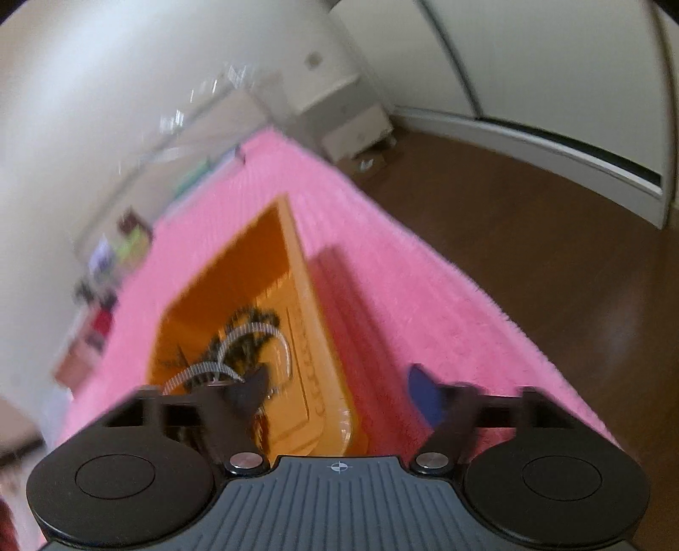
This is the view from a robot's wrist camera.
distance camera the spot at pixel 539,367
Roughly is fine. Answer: 14 cm
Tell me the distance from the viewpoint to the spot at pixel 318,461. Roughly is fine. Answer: 6 cm
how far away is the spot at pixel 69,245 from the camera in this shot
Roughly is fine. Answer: 160 cm
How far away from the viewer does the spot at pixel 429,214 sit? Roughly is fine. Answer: 114 cm
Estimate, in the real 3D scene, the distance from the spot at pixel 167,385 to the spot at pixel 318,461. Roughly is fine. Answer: 28 cm
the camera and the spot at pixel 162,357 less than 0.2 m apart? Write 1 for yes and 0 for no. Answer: 0
